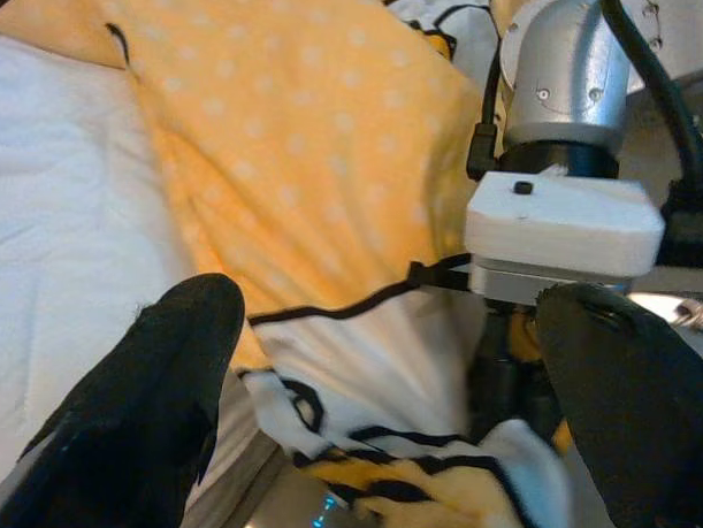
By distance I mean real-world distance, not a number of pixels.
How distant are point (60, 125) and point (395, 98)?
0.684 feet

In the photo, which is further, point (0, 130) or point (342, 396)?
point (0, 130)

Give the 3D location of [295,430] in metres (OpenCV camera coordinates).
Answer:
(-0.024, 0.072, 0.203)

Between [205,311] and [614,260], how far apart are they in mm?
103

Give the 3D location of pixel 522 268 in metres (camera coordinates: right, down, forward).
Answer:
(0.049, 0.001, 0.135)

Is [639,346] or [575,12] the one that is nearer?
[639,346]

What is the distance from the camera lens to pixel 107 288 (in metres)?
0.26

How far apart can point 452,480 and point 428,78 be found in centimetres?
21.2

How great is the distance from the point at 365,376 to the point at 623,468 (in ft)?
0.51

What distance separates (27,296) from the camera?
24.7cm

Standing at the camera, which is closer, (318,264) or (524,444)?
(524,444)

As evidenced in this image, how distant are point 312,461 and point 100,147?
0.23 metres

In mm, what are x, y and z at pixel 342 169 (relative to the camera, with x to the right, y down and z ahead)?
(-5, -50, 250)

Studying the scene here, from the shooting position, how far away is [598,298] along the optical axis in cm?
8.6

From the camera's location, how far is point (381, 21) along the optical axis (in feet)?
0.94

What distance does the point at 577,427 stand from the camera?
0.270ft

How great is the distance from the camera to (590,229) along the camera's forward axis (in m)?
0.12

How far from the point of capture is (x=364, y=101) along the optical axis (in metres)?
0.26

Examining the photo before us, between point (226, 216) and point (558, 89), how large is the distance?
0.17m

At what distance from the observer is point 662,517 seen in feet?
0.21

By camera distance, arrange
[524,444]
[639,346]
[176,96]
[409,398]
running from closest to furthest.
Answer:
[639,346] < [524,444] < [409,398] < [176,96]

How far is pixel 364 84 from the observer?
26.7cm

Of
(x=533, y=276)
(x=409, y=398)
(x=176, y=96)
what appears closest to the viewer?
(x=533, y=276)
